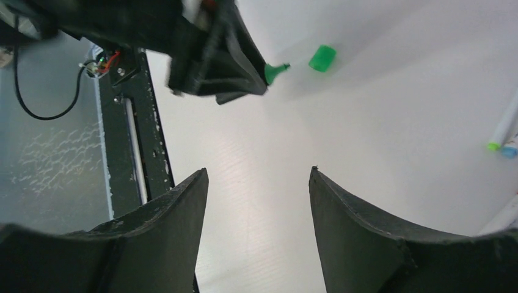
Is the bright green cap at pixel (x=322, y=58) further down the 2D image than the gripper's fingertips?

No.

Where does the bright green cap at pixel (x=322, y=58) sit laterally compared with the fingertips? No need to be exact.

Right 8 cm.

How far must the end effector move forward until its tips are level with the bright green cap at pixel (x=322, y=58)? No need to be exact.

22 cm.

